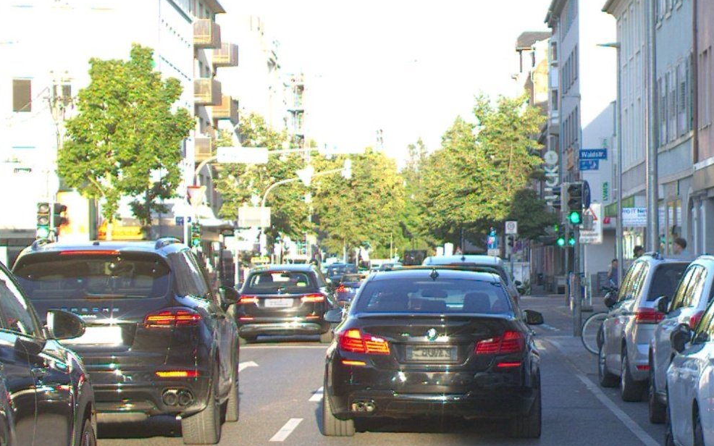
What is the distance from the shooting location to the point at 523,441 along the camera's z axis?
21.1 m

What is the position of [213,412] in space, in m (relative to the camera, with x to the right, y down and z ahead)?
(-1.15, 1.50, 19.84)

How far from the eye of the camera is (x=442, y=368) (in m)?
20.4

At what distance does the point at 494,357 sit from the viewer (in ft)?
66.9

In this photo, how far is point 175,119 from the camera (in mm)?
69823

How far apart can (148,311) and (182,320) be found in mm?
286

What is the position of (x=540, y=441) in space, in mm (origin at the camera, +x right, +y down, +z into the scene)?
(1565, 1853, 21107)

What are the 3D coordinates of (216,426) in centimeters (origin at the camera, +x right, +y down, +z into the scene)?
(-114, 164, 2017)

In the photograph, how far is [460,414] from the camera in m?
20.3

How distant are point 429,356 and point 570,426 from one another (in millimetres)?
3012

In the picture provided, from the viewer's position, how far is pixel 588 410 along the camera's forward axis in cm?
2599

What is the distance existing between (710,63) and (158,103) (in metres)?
15.6

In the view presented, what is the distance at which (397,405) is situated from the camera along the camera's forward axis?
2047 cm

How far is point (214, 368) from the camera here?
64.7ft

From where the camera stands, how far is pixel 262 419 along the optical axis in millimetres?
23794
